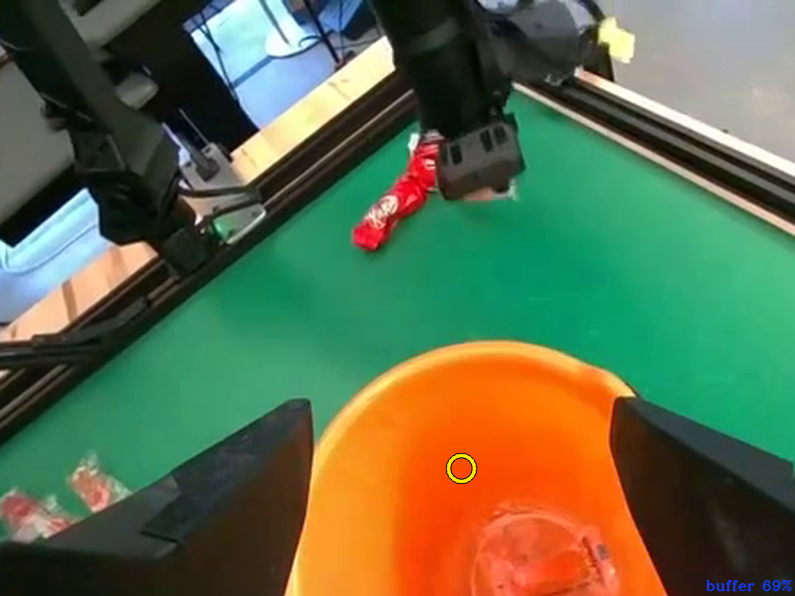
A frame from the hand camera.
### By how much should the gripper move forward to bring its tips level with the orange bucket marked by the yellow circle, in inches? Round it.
About 7 inches

